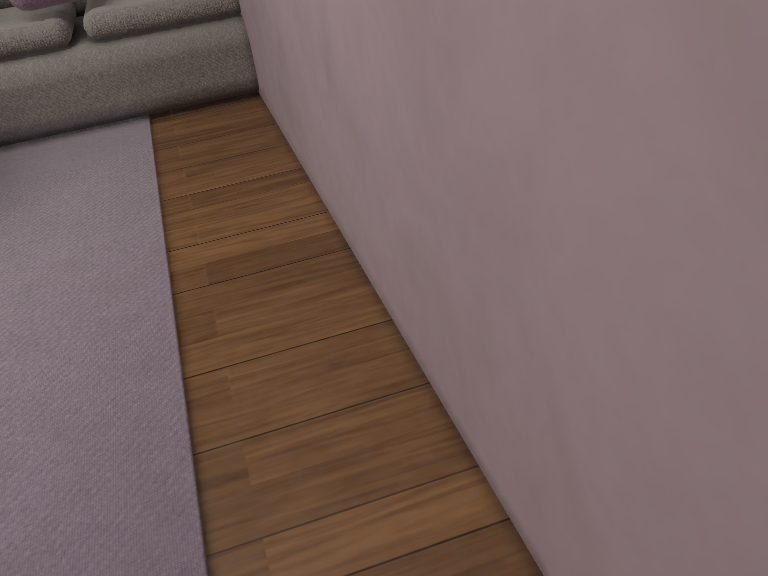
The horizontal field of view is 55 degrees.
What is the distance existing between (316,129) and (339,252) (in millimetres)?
396

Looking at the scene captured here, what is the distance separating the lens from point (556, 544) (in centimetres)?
114.2

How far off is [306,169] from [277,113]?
0.550 m

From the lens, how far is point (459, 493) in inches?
55.86

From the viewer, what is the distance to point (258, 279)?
85.92 inches

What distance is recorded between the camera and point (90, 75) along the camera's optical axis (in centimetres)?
336.4

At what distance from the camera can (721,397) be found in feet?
2.053

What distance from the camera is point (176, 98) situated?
353.7 centimetres

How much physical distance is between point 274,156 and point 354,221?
1022 mm

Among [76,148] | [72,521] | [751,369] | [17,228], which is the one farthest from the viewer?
[76,148]

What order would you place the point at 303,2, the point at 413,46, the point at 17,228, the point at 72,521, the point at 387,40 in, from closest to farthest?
1. the point at 413,46
2. the point at 387,40
3. the point at 72,521
4. the point at 303,2
5. the point at 17,228

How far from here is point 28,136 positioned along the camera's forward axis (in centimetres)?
344.2

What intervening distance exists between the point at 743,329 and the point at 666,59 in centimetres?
22.0

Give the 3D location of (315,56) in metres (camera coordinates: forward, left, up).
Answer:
(1.991, 0.186, 0.628)

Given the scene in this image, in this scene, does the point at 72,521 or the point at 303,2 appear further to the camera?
the point at 303,2

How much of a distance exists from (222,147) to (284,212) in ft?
2.522

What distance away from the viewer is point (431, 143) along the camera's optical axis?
1.211 m

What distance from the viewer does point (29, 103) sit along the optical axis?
334.3 centimetres

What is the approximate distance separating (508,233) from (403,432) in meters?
0.710

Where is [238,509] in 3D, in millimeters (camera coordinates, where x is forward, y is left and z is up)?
(1452, 288, -438)

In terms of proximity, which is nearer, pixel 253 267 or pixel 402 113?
pixel 402 113

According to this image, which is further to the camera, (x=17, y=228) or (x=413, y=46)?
(x=17, y=228)

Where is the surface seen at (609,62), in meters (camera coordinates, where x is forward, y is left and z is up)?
(0.654, -0.201, 0.201)
